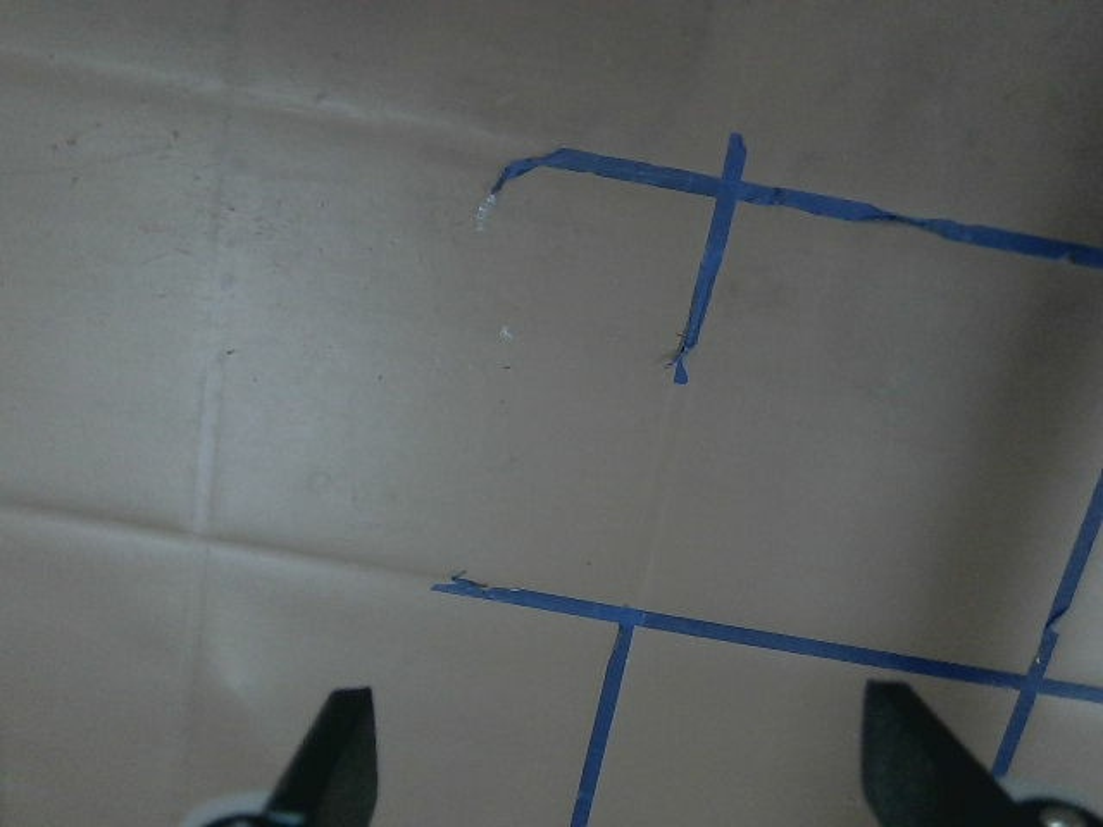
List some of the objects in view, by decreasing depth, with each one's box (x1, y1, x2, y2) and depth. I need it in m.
blue tape strip: [570, 624, 634, 827]; 0.469 m
blue tape strip: [993, 472, 1103, 775]; 0.467 m
blue tape strip: [674, 133, 746, 384]; 0.405 m
blue tape strip: [491, 148, 1103, 269]; 0.403 m

